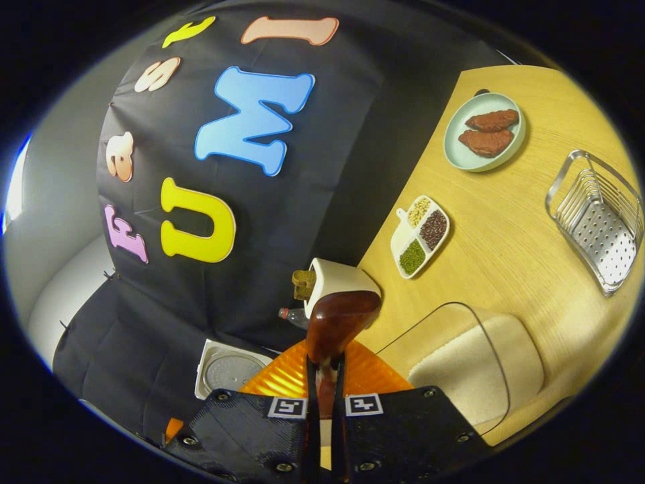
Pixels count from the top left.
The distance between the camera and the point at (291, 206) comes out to 64.4 cm.
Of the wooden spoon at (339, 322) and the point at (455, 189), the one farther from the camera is the point at (455, 189).
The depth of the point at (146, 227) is 72.0 cm.
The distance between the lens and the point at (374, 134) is 49.9 cm.
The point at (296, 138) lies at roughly 53.0 cm from the camera.
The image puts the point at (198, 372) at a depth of 41.4 cm.
